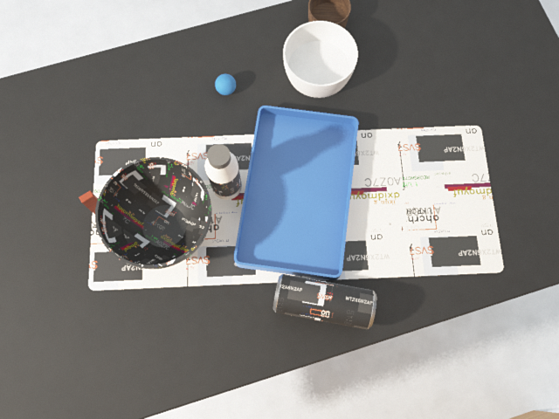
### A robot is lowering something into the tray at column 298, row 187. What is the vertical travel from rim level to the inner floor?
20 millimetres

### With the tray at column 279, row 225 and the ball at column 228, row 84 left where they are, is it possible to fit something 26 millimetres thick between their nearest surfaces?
Yes

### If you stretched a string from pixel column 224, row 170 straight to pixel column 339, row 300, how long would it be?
229 millimetres

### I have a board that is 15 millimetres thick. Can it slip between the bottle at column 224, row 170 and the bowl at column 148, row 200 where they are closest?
No

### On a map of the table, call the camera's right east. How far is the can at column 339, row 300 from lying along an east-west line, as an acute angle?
10°

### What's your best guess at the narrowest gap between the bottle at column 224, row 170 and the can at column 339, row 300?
139 millimetres

